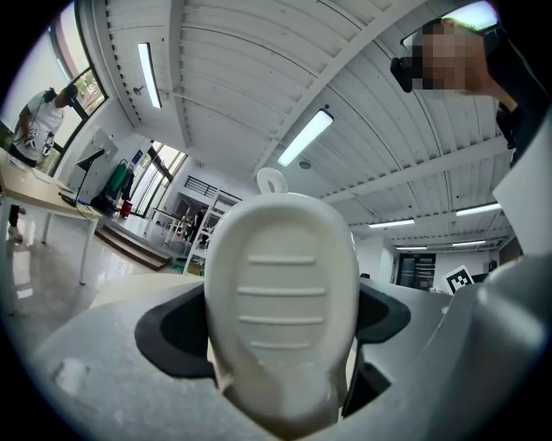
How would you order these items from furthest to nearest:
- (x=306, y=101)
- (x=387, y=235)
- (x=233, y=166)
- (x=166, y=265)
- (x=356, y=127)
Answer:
(x=387, y=235)
(x=233, y=166)
(x=166, y=265)
(x=356, y=127)
(x=306, y=101)

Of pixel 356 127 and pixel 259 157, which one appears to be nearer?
pixel 356 127

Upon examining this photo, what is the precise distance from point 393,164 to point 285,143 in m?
1.82

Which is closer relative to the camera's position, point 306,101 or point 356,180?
point 306,101

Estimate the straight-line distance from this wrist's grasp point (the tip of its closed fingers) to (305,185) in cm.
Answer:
316.2

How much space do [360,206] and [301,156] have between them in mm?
2079

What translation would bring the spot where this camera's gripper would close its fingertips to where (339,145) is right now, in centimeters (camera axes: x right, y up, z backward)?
(94.3, 116.6, -163.2)

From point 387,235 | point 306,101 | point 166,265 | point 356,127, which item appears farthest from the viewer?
point 387,235

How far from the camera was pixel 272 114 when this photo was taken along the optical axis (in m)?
1.57

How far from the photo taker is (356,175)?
7.115 feet

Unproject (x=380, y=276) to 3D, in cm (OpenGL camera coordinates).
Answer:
(378.3, -213.8, -379.6)

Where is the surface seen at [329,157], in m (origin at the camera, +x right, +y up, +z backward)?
(0.882, 1.047, -2.028)

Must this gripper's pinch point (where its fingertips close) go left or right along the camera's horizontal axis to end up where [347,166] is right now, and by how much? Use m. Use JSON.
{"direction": "right", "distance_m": 1.231}

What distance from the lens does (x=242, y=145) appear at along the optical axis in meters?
2.35

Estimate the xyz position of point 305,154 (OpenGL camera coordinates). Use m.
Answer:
(0.503, 1.137, -2.161)

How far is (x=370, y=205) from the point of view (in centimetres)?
283.5

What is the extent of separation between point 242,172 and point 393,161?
10.287ft

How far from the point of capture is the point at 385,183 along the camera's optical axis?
184.1 centimetres

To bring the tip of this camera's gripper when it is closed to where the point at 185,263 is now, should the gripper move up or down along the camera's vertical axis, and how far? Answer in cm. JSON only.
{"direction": "down", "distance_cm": 90.3}

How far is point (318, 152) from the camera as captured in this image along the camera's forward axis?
2017 millimetres

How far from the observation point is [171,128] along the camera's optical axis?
210.9cm

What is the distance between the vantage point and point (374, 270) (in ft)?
12.87

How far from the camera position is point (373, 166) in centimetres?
181.9

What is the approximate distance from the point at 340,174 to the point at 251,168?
203.7 centimetres

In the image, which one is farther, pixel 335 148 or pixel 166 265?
pixel 166 265

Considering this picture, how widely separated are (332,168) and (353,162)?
0.41 m

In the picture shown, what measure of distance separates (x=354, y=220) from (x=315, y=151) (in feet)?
9.67
